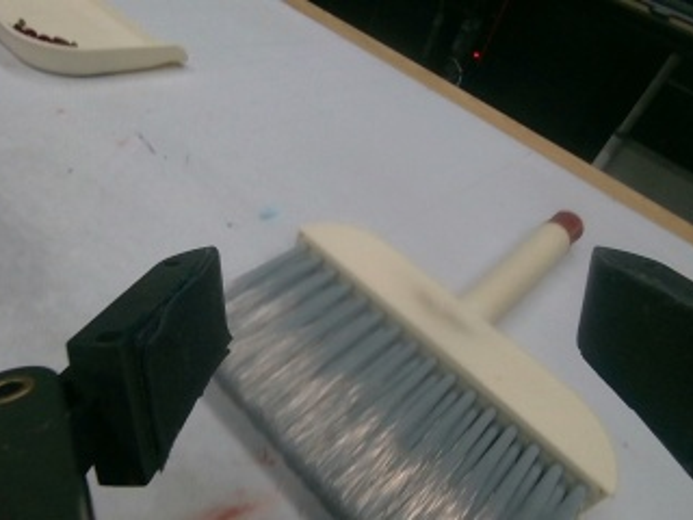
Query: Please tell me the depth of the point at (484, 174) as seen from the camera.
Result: approx. 35.6 cm
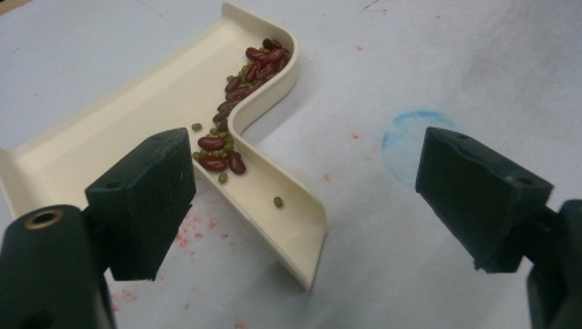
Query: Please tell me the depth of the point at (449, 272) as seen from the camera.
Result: approx. 11.7 cm
